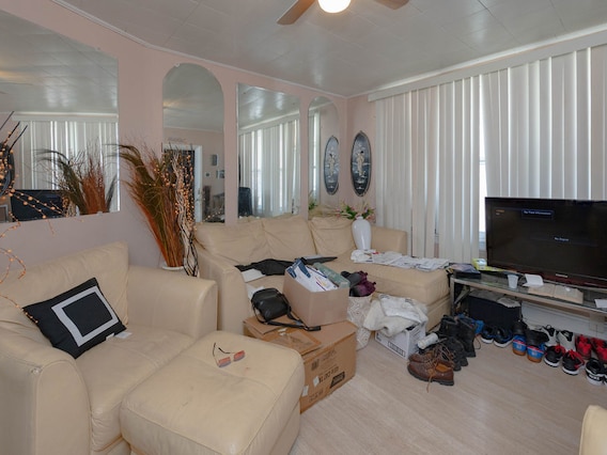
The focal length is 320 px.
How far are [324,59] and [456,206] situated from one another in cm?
198

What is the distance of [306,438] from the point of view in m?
1.63

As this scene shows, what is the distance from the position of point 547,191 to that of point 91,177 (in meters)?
3.64

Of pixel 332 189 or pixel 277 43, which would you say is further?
pixel 332 189

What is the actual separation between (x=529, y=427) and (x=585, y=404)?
49 cm

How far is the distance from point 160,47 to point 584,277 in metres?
3.80

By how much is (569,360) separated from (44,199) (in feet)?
11.8

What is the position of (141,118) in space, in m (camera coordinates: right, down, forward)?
(-1.35, -0.91, 2.68)

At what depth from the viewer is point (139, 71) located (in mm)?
2650

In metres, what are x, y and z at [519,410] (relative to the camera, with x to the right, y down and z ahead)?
(1.23, 1.04, 1.85)

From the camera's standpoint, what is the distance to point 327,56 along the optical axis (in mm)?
2970

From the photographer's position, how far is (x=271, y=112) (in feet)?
12.2

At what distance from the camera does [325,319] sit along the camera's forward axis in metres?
2.09

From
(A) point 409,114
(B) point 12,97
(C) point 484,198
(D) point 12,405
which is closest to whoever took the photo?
(D) point 12,405

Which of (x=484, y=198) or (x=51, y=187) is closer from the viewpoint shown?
(x=51, y=187)

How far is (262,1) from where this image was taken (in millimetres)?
2061

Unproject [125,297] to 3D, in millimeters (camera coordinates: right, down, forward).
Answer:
(-1114, 438, 2010)

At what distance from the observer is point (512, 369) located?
7.52 ft

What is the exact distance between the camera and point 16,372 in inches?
44.4

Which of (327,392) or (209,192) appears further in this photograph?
(209,192)

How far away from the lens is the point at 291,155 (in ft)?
12.8

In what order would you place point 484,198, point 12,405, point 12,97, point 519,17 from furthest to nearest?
point 484,198
point 519,17
point 12,97
point 12,405

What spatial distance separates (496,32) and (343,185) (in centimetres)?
230
